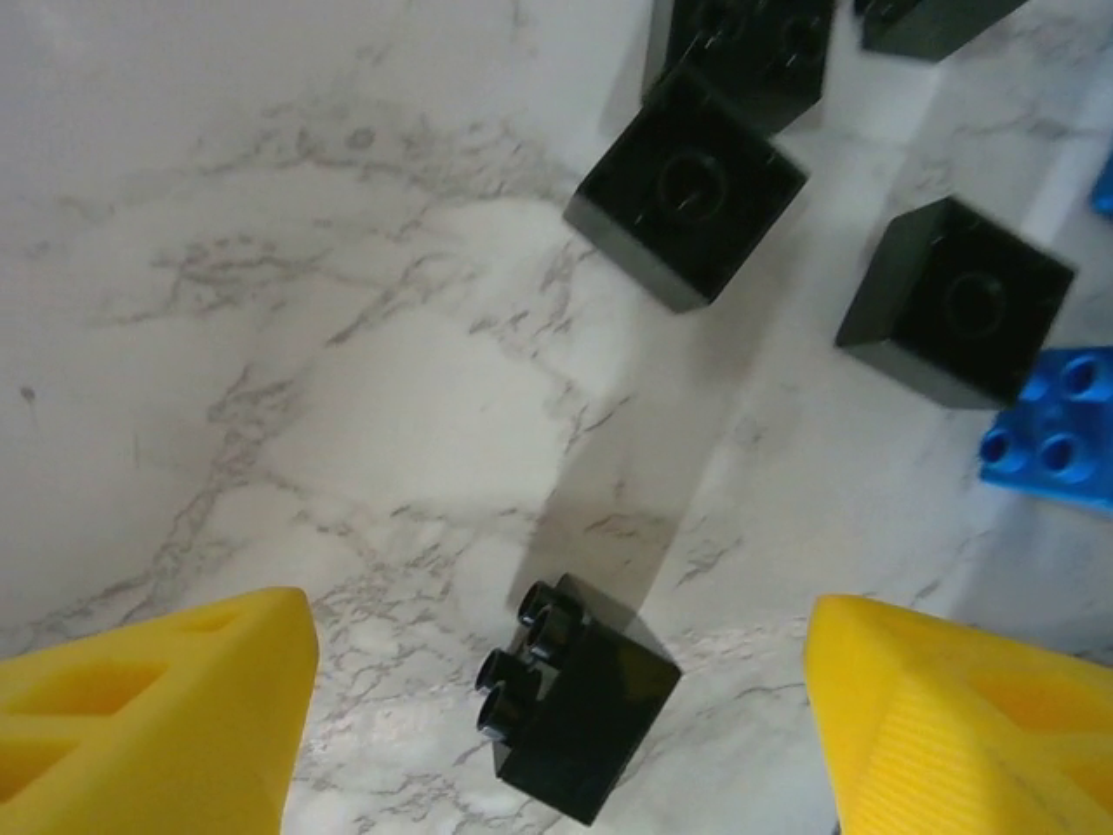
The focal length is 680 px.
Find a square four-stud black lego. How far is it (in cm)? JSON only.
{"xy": [578, 691], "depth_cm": 11.3}
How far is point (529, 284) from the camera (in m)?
0.142
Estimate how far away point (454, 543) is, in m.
0.141
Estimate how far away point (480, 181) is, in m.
0.140
